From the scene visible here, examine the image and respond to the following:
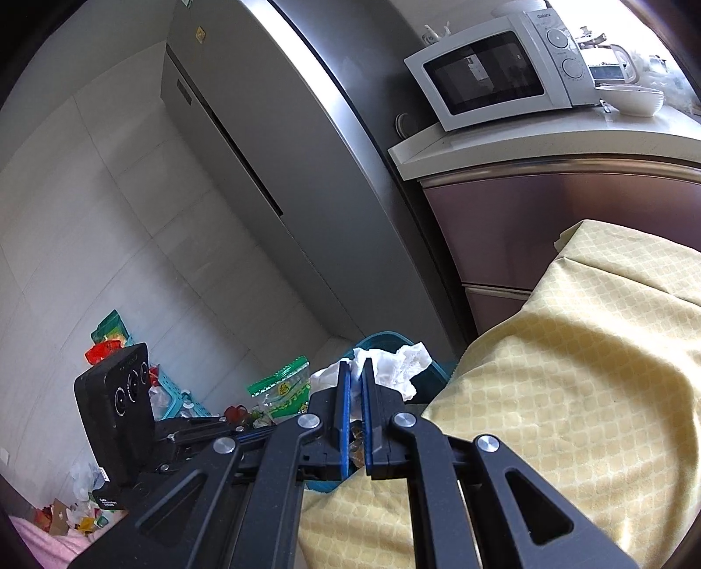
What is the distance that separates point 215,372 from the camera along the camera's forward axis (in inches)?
49.54

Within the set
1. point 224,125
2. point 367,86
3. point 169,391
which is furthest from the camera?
point 169,391

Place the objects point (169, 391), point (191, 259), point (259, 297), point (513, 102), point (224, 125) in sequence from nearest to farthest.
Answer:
point (513, 102) < point (224, 125) < point (169, 391) < point (191, 259) < point (259, 297)

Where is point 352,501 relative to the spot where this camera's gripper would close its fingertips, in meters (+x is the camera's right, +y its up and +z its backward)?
(-0.001, -0.110, -0.031)

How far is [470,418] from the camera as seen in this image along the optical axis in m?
0.168

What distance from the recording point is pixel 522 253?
19.88 inches

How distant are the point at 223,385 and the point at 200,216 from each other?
0.893m

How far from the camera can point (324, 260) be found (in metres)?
0.969

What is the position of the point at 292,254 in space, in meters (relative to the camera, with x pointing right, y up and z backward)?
(-0.255, 0.209, -1.117)

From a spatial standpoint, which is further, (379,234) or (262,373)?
(262,373)

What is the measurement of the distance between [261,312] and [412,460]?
1.412 meters

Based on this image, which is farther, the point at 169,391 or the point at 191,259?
the point at 191,259

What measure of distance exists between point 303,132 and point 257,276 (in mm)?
930

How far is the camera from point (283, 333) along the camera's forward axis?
57.92 inches

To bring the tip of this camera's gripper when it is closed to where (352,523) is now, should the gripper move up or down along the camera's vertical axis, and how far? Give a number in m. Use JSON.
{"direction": "down", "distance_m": 0.118}

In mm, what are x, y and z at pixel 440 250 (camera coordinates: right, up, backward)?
(241, 146, -704)

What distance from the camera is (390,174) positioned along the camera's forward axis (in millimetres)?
578

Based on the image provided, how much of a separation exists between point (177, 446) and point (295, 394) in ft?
0.371

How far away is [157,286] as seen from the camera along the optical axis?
104.2 cm

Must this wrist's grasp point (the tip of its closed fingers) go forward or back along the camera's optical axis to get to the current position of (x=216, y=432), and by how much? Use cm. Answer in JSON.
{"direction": "forward", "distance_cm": 4.7}

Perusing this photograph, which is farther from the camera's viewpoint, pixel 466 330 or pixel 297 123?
pixel 466 330

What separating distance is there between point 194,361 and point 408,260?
45.51 inches

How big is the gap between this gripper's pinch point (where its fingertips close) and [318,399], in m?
0.036

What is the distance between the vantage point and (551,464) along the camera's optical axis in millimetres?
109

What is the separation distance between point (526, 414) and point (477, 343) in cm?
9.5

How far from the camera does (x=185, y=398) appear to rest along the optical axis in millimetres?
1087

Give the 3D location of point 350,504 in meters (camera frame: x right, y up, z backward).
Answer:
(-0.002, -0.148, -0.158)
